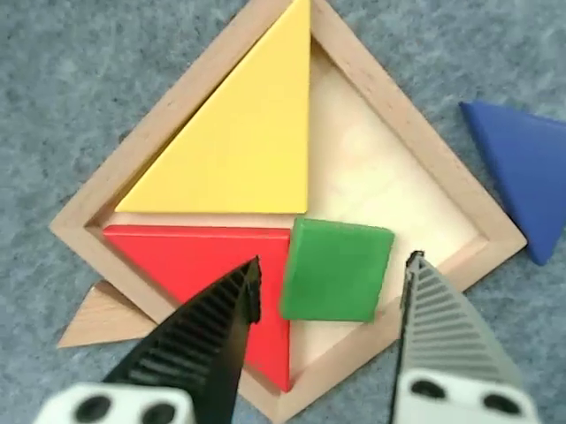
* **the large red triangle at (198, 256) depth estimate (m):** 0.146
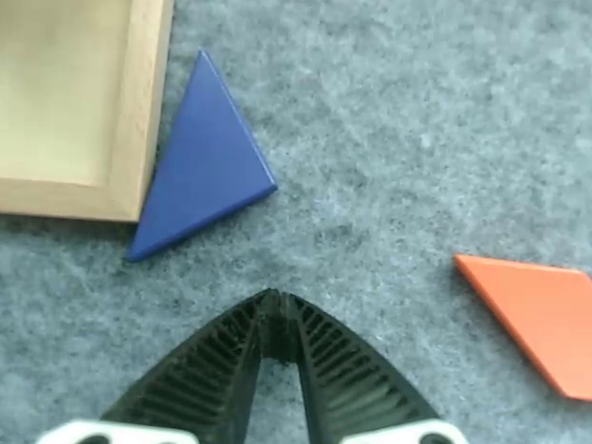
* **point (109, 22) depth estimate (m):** 0.136
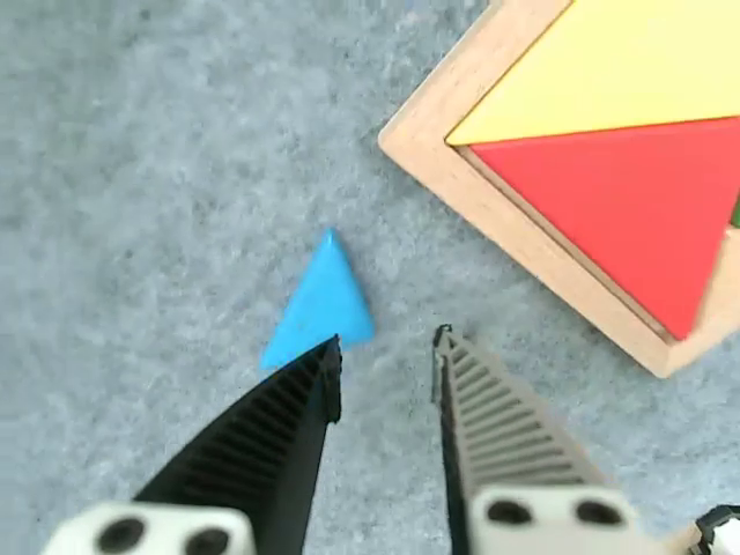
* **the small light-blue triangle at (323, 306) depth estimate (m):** 0.145
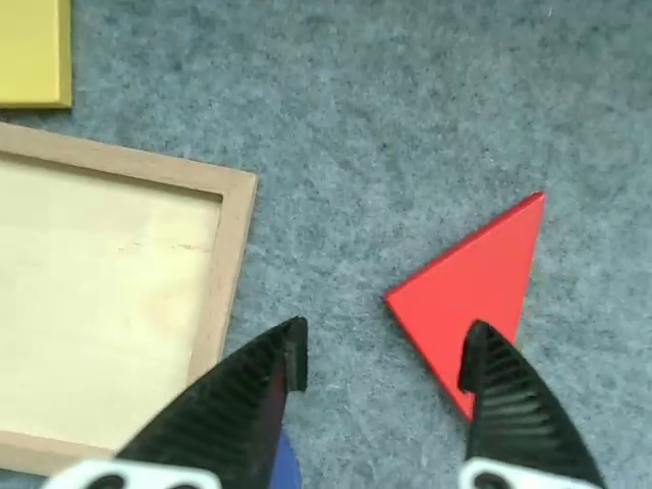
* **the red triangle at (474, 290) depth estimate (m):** 0.164
